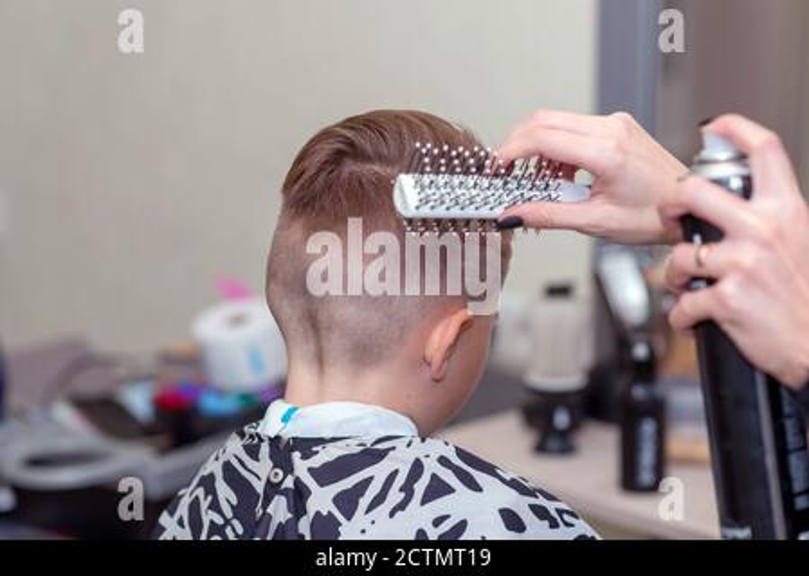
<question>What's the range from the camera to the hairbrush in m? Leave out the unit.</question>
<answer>1.15</answer>
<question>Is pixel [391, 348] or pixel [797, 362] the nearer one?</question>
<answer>pixel [797, 362]</answer>
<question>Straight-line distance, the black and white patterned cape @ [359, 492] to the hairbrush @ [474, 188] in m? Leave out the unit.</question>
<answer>0.25</answer>
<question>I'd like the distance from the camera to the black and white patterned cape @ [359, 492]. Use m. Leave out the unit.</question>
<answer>1.22</answer>
